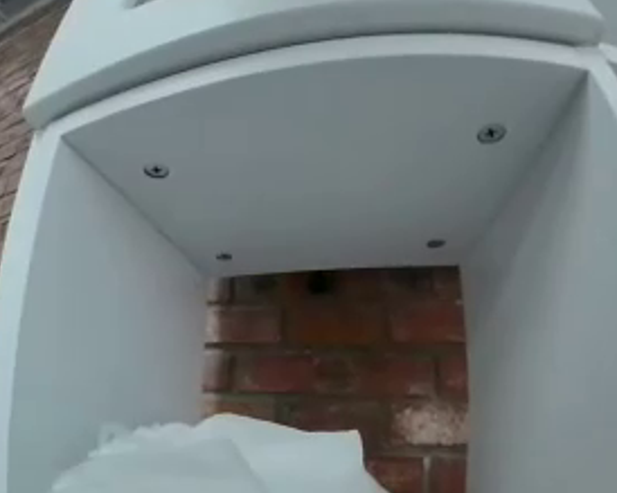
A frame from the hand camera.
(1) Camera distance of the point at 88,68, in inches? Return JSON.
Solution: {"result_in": 6.2}
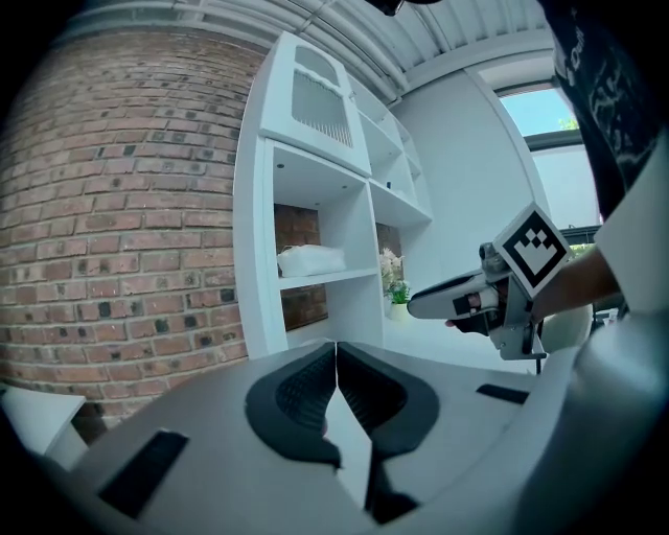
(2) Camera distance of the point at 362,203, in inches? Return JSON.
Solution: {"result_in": 16.0}
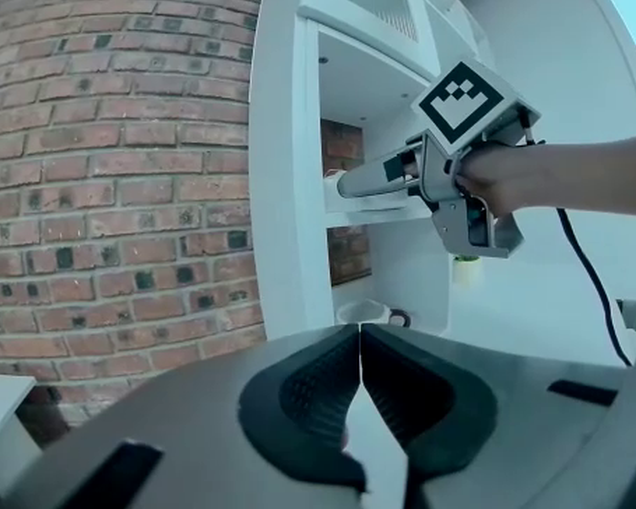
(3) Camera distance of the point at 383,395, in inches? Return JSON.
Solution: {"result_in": 3.6}
